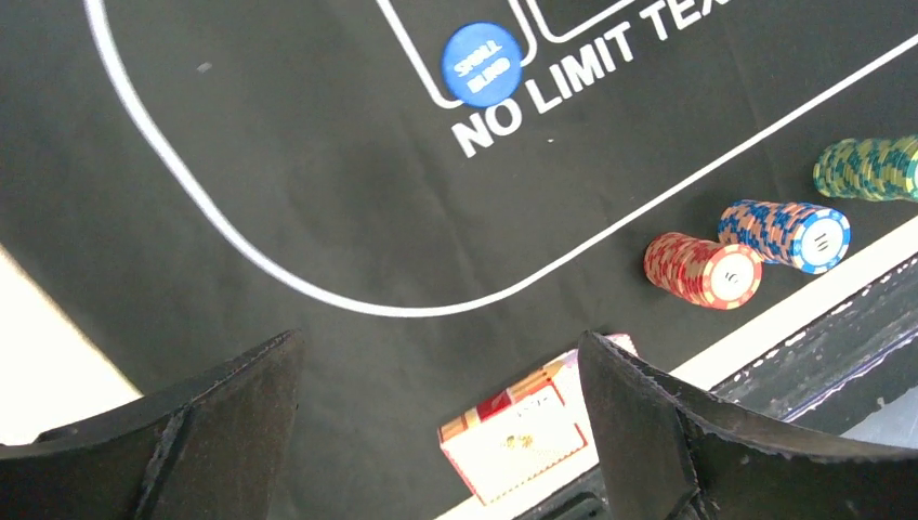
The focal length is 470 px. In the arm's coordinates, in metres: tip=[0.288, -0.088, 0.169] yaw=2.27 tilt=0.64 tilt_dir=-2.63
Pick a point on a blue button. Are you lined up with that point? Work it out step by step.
Blue button: pixel (483, 53)
Going straight down, the gripper lands at: (416, 249)
Error right in the image: about 0.041 m
Error up in the image: about 0.120 m
Image right, in the arm's axes = (cos(yaw), sin(yaw)) = (cos(2.27), sin(2.27)) = (-0.644, 0.765)
Image up, in the arm's axes = (-sin(yaw), cos(yaw)) = (-0.765, -0.644)
Move = error right * image right + error up * image up = 0.041 * (-0.644, 0.765) + 0.120 * (-0.765, -0.644) = (-0.118, -0.046) m
New position = tip + move = (0.288, -0.088) + (-0.118, -0.046) = (0.170, -0.134) m
Distance to move = sqrt((-0.118)^2 + (-0.046)^2) = 0.127 m
Lined up (within 0.02 m)? 0.127 >= 0.02, so no
